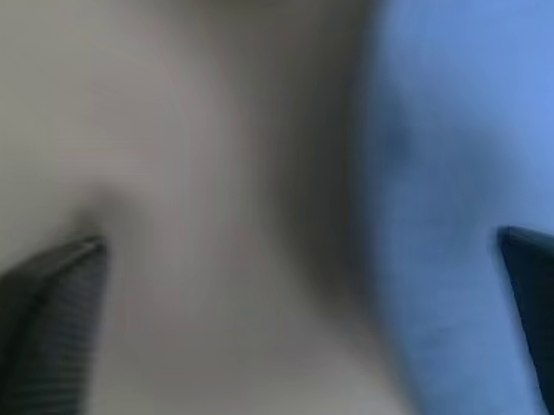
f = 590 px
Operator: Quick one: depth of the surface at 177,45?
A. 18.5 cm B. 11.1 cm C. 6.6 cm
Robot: B. 11.1 cm
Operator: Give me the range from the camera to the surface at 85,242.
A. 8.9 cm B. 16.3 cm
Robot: A. 8.9 cm
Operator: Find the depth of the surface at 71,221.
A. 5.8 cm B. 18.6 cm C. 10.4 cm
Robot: C. 10.4 cm
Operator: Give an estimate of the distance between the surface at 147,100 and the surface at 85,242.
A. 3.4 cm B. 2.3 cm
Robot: A. 3.4 cm
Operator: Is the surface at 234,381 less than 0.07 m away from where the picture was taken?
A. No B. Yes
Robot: A. No
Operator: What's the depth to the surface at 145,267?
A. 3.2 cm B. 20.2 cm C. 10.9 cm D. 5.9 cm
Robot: C. 10.9 cm
